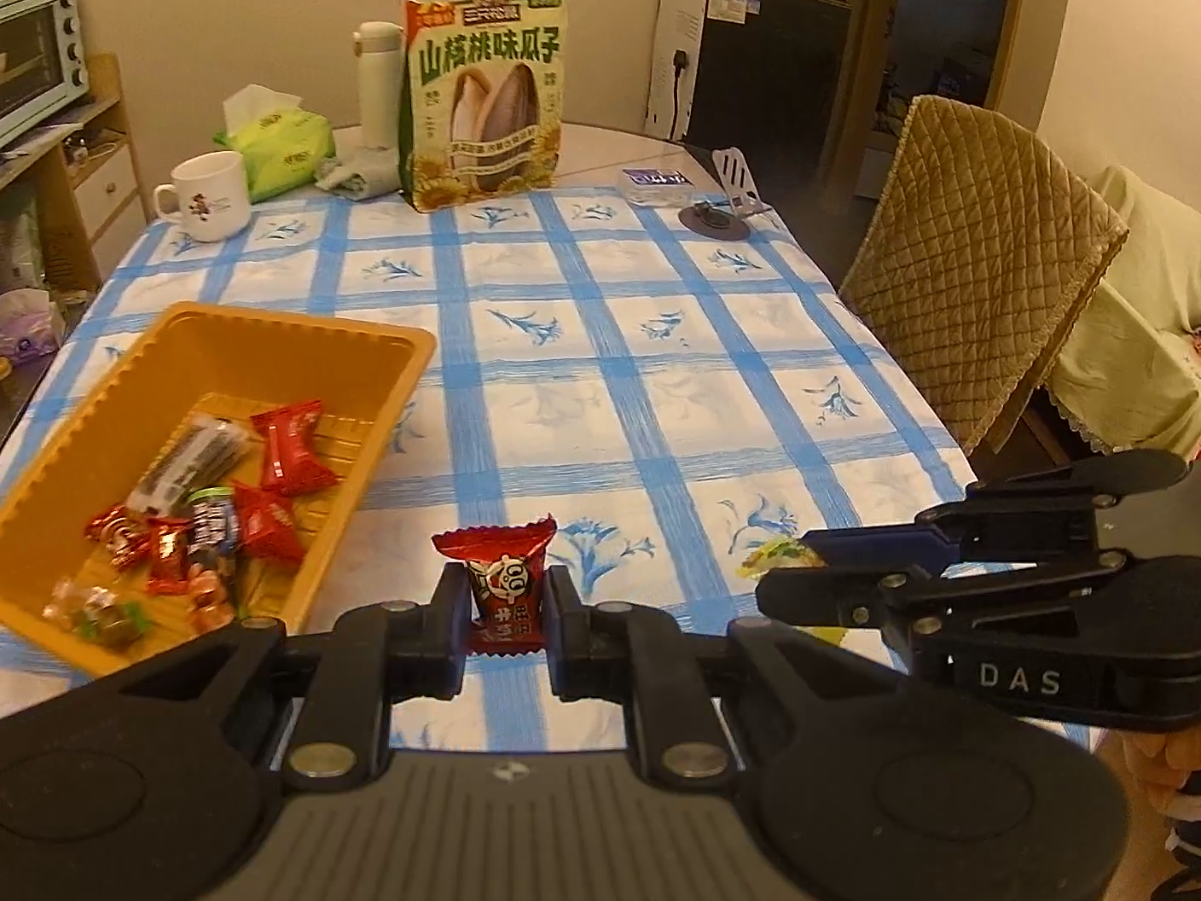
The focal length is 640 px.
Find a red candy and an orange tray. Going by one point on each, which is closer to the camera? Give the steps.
Red candy: at (505, 559), depth: about 14.5 cm
Orange tray: at (229, 362), depth: about 43.3 cm
Comparison: 14.5 < 43.3
Answer: red candy
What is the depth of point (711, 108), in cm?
100.8
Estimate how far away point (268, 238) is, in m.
0.64
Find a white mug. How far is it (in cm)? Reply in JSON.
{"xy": [206, 185], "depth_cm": 58.2}
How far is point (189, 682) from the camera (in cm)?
7.9
